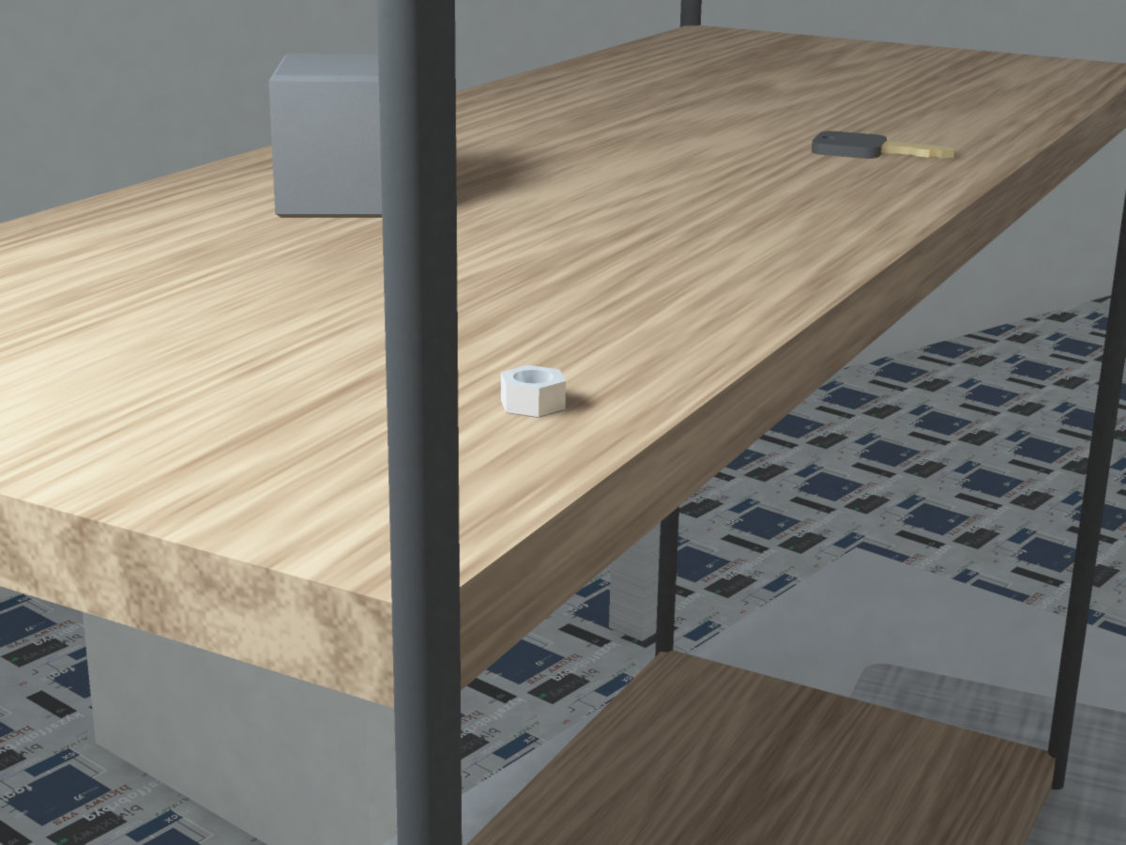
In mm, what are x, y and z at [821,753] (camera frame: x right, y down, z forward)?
(107, 137, 700)

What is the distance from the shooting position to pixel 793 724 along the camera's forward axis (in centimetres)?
72.1

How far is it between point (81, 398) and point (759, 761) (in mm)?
472

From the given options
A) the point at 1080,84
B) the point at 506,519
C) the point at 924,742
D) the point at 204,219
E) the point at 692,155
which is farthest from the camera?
the point at 924,742

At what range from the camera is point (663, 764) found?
69.0 cm

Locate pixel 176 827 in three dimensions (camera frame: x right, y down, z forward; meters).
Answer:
(-0.509, 0.534, 2.221)

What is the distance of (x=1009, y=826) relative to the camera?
653 mm

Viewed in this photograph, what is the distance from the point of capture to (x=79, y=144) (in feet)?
8.734

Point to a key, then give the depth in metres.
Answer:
(871, 146), 0.449 metres

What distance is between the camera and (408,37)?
0.176m

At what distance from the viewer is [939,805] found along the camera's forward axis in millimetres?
666

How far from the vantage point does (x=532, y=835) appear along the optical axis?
2.110ft

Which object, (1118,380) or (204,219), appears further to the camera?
(1118,380)

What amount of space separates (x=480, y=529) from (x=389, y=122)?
2.64 inches

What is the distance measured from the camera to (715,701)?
73.7 centimetres

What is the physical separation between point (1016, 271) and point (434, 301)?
4.256 m

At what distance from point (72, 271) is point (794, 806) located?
1.370ft

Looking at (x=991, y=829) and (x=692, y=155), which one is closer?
(x=692, y=155)
